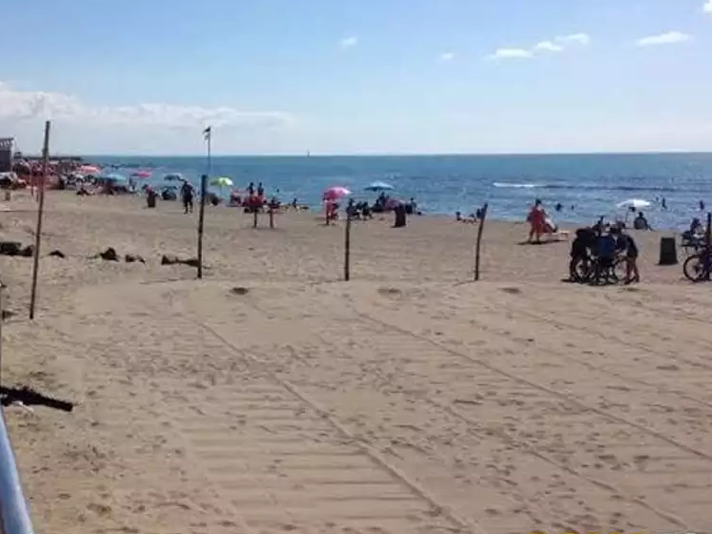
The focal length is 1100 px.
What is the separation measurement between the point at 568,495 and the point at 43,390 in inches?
179

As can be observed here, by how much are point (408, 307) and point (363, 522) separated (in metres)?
9.06

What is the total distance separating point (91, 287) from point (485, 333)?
5968 mm

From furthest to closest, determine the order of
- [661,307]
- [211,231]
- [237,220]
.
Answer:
1. [237,220]
2. [211,231]
3. [661,307]

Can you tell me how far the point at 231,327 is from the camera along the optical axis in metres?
13.2

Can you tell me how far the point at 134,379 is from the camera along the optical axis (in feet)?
33.0

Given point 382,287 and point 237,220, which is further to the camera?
point 237,220

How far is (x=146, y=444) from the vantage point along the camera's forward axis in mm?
7874

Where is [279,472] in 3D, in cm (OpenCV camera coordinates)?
(-52, 140, 746)

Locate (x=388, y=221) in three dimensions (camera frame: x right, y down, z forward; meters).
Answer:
(1.38, -1.95, 47.83)

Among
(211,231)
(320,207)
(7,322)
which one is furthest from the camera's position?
(320,207)

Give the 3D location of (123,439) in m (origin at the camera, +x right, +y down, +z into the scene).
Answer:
(-1.71, 1.27, 7.96)

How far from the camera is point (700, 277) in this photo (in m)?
23.4

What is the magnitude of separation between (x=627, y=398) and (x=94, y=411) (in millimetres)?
4870

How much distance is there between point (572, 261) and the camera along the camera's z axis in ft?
72.4

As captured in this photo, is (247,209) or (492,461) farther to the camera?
(247,209)

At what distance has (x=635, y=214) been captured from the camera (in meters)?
68.6

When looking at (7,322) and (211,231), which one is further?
(211,231)

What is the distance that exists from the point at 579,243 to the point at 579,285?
242 cm

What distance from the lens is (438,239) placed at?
3705 centimetres

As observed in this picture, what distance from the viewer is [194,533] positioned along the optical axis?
6.11 metres

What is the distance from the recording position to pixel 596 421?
9342mm

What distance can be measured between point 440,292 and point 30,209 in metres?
22.9
